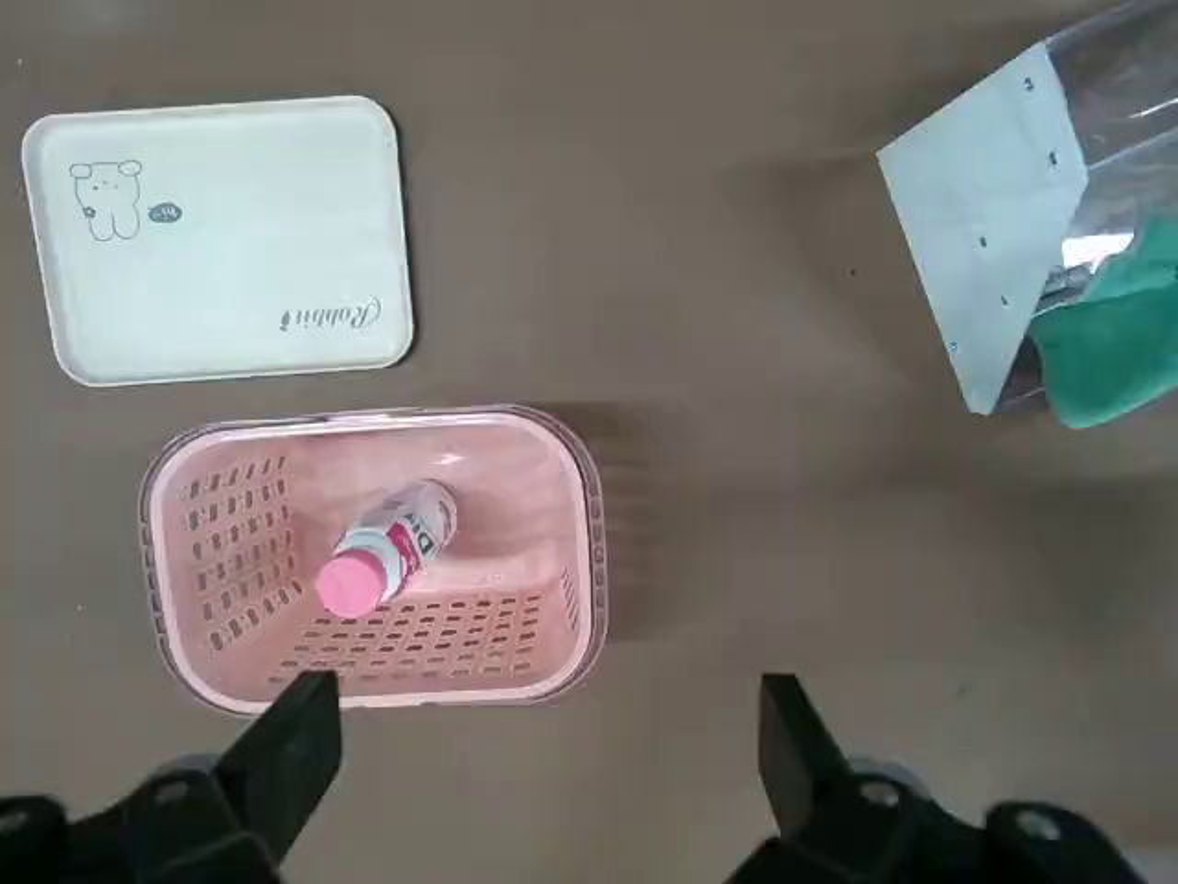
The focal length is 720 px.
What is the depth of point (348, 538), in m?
0.463
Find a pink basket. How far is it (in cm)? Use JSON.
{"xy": [247, 505], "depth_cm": 55.5}
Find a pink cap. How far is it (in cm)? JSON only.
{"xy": [350, 584], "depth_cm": 43.3}
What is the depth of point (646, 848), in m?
0.680
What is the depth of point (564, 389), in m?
0.619
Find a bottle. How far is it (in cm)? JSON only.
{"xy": [398, 535], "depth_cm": 48.3}
